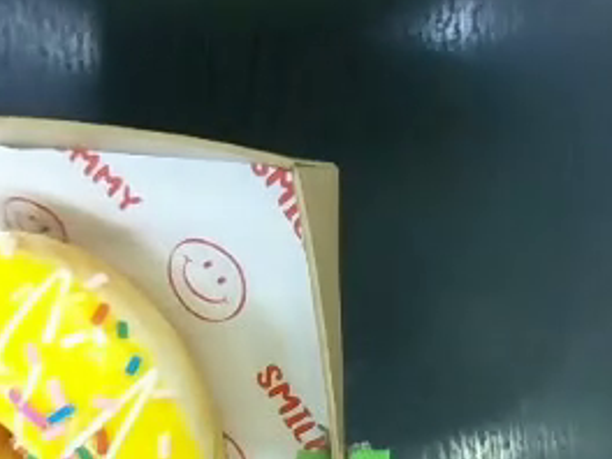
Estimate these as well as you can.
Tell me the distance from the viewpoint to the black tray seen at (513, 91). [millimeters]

Looks like 267 millimeters.

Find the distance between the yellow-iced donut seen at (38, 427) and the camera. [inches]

The depth is 6.0 inches.

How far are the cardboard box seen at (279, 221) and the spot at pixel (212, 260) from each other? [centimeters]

They're about 1.5 centimeters apart.

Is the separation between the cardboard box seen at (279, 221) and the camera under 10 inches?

Yes

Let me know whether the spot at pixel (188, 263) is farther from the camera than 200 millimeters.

No

